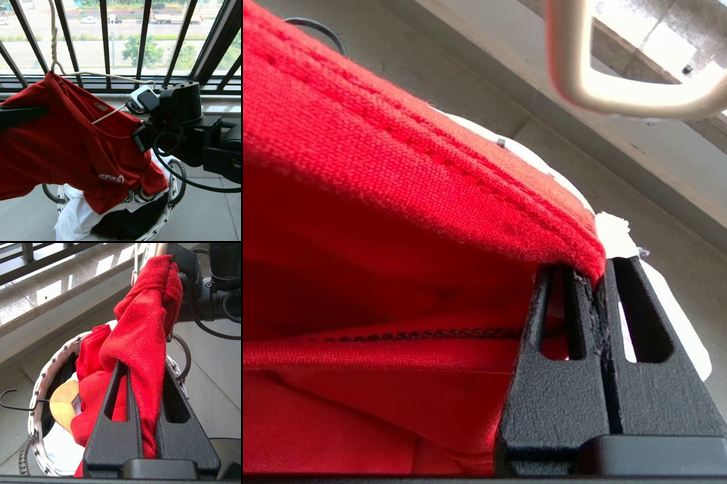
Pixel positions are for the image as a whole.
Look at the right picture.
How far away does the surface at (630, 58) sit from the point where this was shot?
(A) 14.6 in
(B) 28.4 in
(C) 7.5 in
A
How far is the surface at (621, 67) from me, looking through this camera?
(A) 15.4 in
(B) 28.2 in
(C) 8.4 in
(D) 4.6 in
A
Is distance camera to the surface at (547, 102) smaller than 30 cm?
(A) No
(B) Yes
A
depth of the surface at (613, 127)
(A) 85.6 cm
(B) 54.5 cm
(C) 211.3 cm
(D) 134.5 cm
B
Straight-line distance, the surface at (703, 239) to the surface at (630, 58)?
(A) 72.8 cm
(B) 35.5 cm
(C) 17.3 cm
B
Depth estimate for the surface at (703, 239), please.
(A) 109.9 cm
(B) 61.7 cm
B
